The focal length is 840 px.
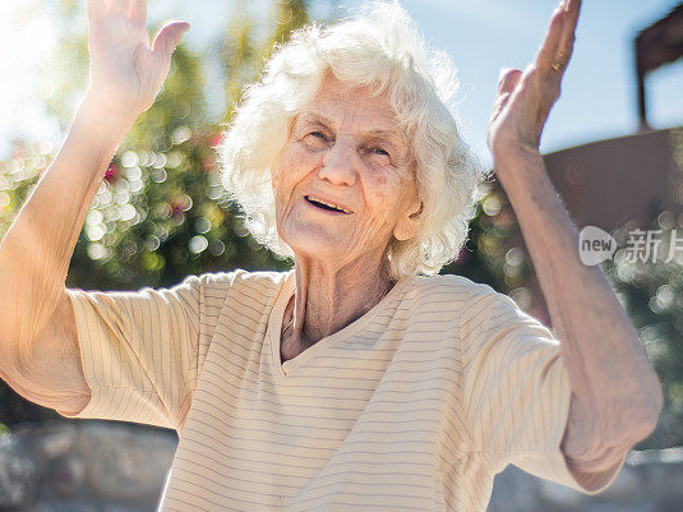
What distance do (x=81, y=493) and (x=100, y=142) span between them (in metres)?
2.97

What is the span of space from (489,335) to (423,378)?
0.14 m

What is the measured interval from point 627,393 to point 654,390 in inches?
1.4

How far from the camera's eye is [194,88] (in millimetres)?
5380

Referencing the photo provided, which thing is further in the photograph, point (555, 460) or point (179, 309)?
point (179, 309)

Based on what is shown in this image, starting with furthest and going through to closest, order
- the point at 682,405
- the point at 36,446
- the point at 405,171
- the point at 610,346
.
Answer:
the point at 682,405
the point at 36,446
the point at 405,171
the point at 610,346

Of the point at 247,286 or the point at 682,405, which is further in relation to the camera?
the point at 682,405

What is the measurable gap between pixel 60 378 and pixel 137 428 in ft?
9.58

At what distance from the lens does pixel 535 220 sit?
1.13m

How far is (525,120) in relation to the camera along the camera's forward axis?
1183 mm

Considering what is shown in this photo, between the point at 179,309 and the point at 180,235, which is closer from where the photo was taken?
the point at 179,309

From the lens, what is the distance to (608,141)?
6939mm

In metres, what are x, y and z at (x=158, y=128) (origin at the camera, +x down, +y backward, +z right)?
(-0.76, -4.97, -1.08)

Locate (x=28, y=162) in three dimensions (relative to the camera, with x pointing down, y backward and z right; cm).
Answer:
(-52, -468, -175)

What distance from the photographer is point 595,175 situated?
22.5ft

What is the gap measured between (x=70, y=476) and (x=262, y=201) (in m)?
2.55

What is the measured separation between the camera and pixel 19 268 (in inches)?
54.4

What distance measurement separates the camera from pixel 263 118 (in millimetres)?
1810

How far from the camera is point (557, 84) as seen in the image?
120 centimetres

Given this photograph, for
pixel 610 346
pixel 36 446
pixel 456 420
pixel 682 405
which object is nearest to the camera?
pixel 610 346

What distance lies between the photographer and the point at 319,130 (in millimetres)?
1675

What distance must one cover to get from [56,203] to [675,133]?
5.37 metres

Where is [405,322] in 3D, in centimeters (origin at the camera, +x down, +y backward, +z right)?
(12, -152, 12)
